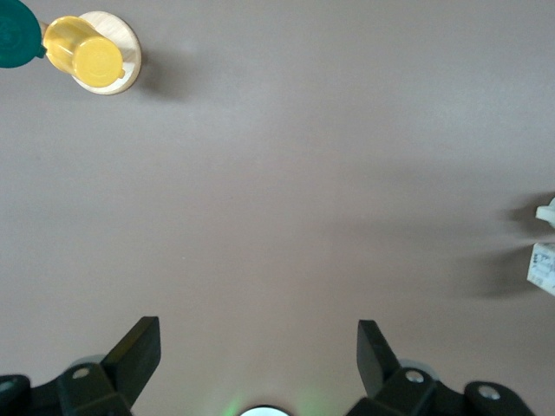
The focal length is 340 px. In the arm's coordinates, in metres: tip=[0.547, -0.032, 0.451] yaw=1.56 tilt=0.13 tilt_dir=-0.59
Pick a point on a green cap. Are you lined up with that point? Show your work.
Green cap: pixel (20, 28)
Where the gripper would land: (291, 197)
Error right in the picture ≈ -0.245 m
Error up in the picture ≈ 0.206 m
Picture right, in the arm's axes = (cos(yaw), sin(yaw)) = (cos(1.56), sin(1.56)) = (0.011, 1.000)
Picture up, in the arm's axes = (-sin(yaw), cos(yaw)) = (-1.000, 0.011)
Move = error right * picture right + error up * picture up = -0.245 * (0.011, 1.000) + 0.206 * (-1.000, 0.011) = (-0.209, -0.243) m
Target = tip + move = (0.547, -0.032) + (-0.209, -0.243) = (0.338, -0.275) m
Distance to move = sqrt((-0.209)^2 + (-0.243)^2) = 0.321 m
Lined up (within 0.02 m)? 0.321 >= 0.02, so no
